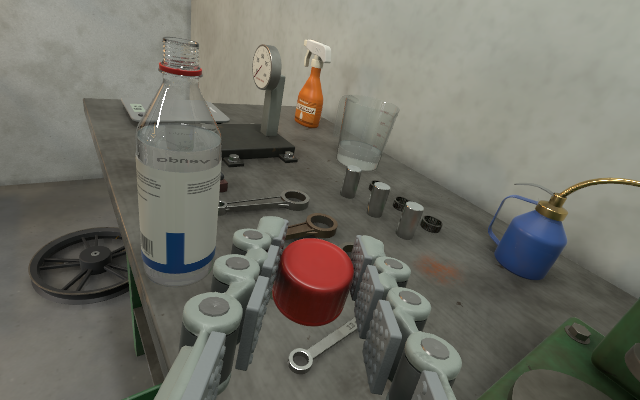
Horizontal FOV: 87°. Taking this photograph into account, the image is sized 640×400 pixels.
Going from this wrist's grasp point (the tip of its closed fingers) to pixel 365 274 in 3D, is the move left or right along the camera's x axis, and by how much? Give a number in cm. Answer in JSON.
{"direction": "right", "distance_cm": 1.9}

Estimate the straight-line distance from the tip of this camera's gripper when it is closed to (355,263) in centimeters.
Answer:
1.9

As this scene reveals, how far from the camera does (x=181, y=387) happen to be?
6.5cm

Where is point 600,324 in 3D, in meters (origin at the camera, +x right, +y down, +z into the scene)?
(0.379, 0.168, 0.456)

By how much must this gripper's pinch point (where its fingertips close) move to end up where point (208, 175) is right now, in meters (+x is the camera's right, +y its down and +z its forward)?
(-0.104, -0.052, 0.170)

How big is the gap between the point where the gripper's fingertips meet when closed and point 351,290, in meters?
0.018

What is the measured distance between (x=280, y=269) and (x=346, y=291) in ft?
0.097

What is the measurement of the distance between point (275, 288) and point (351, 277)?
35 millimetres

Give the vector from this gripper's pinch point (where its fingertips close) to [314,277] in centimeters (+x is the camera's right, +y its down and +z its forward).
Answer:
(-0.1, 0.3, -0.6)

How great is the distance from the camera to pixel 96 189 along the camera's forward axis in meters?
2.073

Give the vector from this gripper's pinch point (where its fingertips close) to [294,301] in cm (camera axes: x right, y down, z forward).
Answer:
(-1.0, 1.3, -0.6)

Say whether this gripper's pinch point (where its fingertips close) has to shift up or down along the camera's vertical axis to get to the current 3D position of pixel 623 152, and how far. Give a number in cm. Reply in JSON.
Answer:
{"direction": "up", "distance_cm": 10.3}

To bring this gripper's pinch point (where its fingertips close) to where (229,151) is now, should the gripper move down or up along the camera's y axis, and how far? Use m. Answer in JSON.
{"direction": "up", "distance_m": 0.124}

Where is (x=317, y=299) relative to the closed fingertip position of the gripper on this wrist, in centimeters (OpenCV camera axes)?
(0.0, 1.1, -1.0)

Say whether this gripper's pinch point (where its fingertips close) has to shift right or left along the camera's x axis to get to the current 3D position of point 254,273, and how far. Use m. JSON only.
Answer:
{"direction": "left", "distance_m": 0.020}

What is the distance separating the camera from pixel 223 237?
1.497 feet

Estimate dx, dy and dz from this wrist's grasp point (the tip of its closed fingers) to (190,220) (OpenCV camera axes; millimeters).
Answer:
(-124, -9, 179)

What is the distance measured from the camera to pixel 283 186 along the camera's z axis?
62.3cm

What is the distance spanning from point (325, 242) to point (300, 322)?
38 mm

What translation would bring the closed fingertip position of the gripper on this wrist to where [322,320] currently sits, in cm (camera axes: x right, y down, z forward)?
(0.2, 2.3, -0.1)
